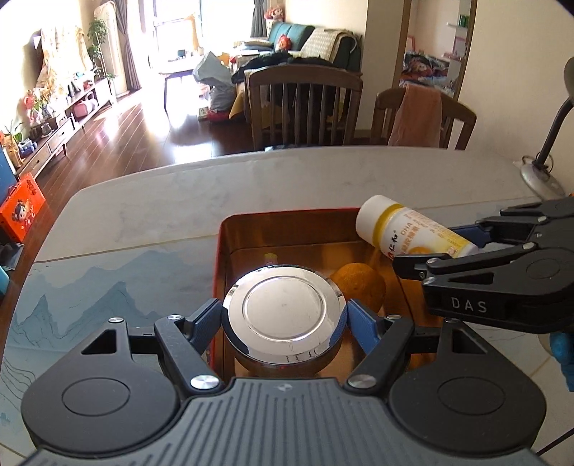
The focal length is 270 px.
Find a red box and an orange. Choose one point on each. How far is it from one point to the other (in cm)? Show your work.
Red box: at (219, 272), depth: about 21.6 cm
Orange: at (359, 283), depth: about 21.1 cm
Gap in the image plane: about 11.5 cm
Depth gap = 21.6 - 21.1 = 0.5 cm
Distance = sqrt(gap in the image plane^2 + depth gap^2) = sqrt(11.5^2 + 0.5^2) = 11.5 cm
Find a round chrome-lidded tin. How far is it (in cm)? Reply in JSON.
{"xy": [283, 310], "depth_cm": 13.9}
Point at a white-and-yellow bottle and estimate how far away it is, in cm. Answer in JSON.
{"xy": [405, 233], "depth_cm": 18.5}
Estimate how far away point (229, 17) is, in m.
3.148
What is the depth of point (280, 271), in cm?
15.5
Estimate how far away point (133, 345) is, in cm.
8.5
